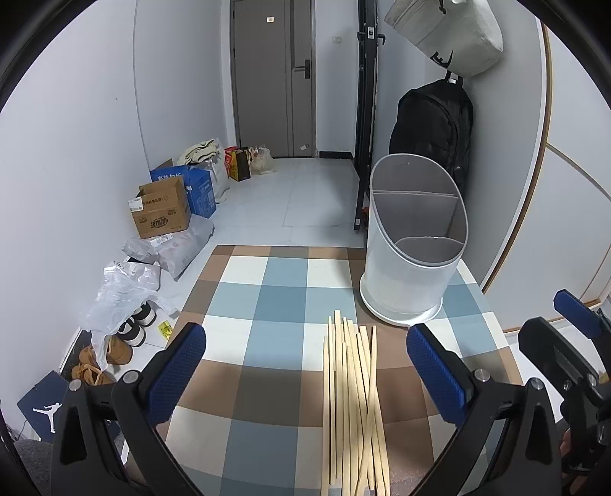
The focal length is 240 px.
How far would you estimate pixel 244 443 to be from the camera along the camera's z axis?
161 millimetres

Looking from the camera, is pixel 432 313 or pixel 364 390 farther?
pixel 432 313

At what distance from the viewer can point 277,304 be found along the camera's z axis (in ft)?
0.98

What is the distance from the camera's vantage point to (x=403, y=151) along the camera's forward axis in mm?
480

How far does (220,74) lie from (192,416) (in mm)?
2597

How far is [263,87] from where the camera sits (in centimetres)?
187.9

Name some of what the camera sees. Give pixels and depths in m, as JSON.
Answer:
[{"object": "white utensil holder", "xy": [412, 244], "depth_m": 0.214}, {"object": "checked table", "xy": [267, 305], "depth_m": 0.298}]

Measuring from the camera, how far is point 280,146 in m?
2.30

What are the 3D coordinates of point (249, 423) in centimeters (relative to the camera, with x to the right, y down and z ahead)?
(-5.1, 15.3, 17.8)

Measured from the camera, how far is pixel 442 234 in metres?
0.25

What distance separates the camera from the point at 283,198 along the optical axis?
151.8 centimetres

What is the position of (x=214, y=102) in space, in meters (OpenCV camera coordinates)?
(-0.836, -1.466, 1.688)

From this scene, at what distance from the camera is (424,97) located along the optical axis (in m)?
0.36

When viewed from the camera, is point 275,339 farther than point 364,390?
Yes

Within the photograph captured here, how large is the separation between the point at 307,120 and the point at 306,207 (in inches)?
51.13

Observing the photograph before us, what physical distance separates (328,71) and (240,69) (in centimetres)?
89.8

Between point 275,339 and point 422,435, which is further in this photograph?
point 275,339

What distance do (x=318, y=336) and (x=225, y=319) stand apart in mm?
116
